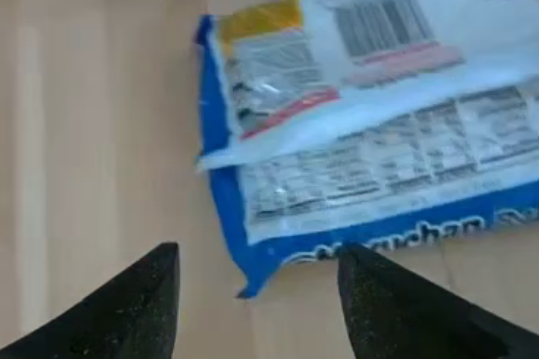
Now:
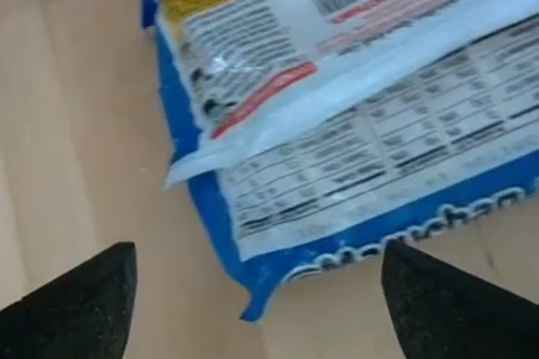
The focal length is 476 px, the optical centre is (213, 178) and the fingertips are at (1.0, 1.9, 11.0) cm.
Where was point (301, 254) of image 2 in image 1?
[302, 243]
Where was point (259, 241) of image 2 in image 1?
[268, 228]
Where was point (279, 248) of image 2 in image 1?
[284, 235]
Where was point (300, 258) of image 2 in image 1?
[301, 246]
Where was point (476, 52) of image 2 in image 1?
[463, 107]
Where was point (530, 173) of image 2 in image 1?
[491, 207]
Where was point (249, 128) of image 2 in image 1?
[276, 135]
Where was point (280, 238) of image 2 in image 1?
[287, 227]
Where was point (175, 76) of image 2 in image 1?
[216, 85]
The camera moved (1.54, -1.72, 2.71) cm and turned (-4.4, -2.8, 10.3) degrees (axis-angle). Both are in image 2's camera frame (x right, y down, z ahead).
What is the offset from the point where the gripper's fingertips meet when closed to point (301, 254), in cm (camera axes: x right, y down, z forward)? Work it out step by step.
In image 1: (302, 243)
Lens distortion: small
Without the rotation = (302, 243) rotated by (4.4, 2.8, -10.3) degrees = (333, 188)
Disparity in y = 188 - 254 = -66 px
Pixels from centre = 188 - 178 = 10 px
Depth = (focal length * move down - pixels from centre * move ahead) / disparity = (476 * (-1.72) - 10 * 2.71) / (-66) = (-818.72 - 27.1) / (-66) = -845.82 / (-66) = 12.8 cm
Right of the camera = (x - centre x) * depth / focal length = (301 - 213) * 12.8 / 476 = 2.4 cm
Down from the camera = (y - centre y) * depth / focal length = (254 - 178) * 12.8 / 476 = 2.0 cm
Offset = (right, down, depth) - fingertips = (2.4, 2.0, 12.8) - (1.0, 1.9, 11.0) = (1.4, 0.1, 1.8) cm
Between the fingers? no
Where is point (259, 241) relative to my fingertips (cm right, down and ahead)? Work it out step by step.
In image 1: (268, 228)
Lens distortion: small
Without the rotation = (268, 228) rotated by (4.4, 2.8, -10.3) degrees = (296, 179)
Disparity in y = 179 - 241 = -62 px
Pixels from centre = 179 - 178 = 1 px
Depth = (focal length * move down - pixels from centre * move ahead) / disparity = (476 * (-1.72) - 1 * 2.71) / (-62) = (-818.72 - 2.71) / (-62) = -821.43 / (-62) = 13.2 cm
Right of the camera = (x - centre x) * depth / focal length = (259 - 213) * 13.2 / 476 = 1.3 cm
Down from the camera = (y - centre y) * depth / focal length = (241 - 178) * 13.2 / 476 = 1.7 cm
Offset = (right, down, depth) - fingertips = (1.3, 1.7, 13.2) - (1.0, 1.9, 11.0) = (0.3, -0.2, 2.2) cm
Between the fingers? no
